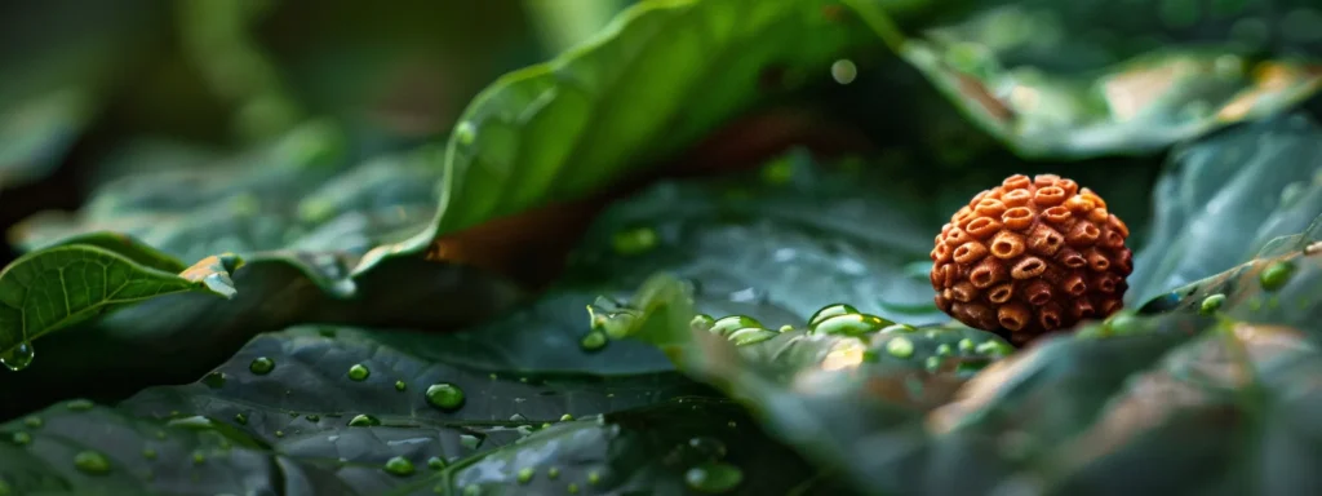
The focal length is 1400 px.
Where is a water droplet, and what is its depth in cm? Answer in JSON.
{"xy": [850, 324], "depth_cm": 11.1}
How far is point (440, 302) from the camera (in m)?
0.142
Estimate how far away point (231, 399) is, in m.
0.118
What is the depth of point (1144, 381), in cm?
8.8
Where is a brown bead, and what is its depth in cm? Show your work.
Position in the image: (1032, 260)
Opposite edges: (931, 275), (1123, 243)
Size in pixels = sqrt((1123 - 931)**2 + (275 - 243)**2) = 195 px
Real size ~ 1.6 cm
Distance = focal length * real size / size in pixels = 1400 * 1.6 / 195 = 11.5 cm
